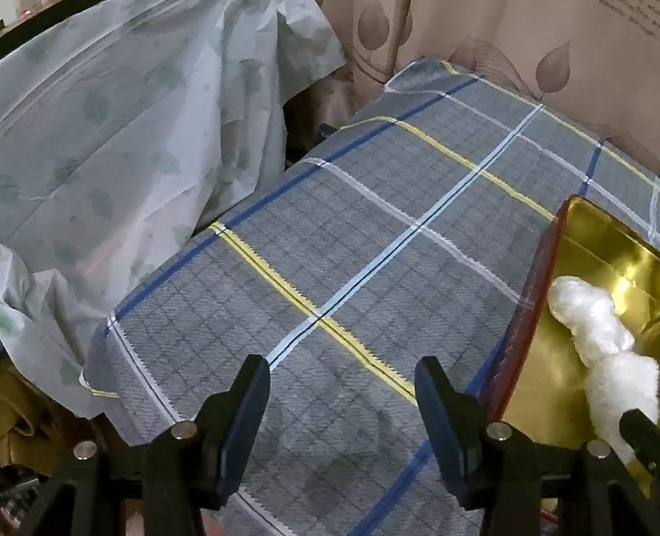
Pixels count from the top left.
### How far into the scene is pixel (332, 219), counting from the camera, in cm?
26.6 cm

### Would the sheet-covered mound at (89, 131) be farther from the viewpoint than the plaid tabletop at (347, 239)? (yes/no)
yes

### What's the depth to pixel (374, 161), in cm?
30.7 cm

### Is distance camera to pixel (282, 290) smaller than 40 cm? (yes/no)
yes

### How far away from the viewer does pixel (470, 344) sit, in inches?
8.2 in

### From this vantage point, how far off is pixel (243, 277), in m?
0.235 m

